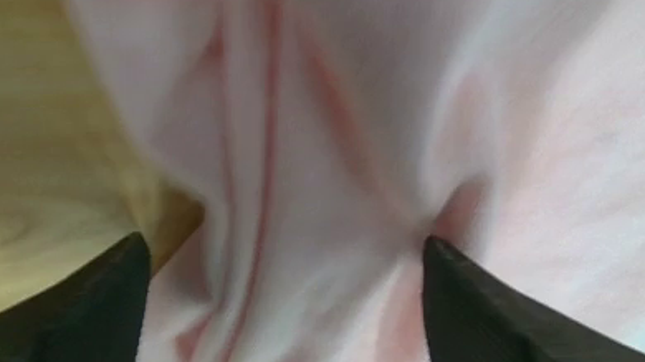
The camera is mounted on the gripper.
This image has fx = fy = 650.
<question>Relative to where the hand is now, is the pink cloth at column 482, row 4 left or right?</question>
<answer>right</answer>
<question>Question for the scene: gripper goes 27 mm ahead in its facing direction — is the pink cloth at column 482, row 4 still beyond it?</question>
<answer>no</answer>
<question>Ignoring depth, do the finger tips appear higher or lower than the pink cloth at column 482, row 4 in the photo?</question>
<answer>lower</answer>
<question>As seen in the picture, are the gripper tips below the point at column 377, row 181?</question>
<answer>yes</answer>
